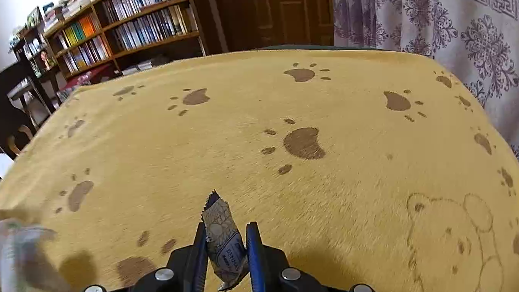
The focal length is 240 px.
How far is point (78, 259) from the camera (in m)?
0.174
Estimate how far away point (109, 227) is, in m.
0.192
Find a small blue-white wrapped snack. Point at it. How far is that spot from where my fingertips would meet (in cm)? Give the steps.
Where the fingertips would meet: pixel (229, 234), depth ≈ 12.9 cm
Small blue-white wrapped snack: pixel (223, 242), depth ≈ 10.6 cm
Forward = object depth − fingertip depth = 10.6 − 12.9 = -2.3 cm
Right of the fingertips ≈ -0.3 cm
Down from the fingertips ≈ -0.3 cm
Distance = √(forward² + right² + down²) = √((-2.3)² + (-0.3)² + (-0.3)²) = 2.3 cm
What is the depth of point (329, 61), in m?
0.307
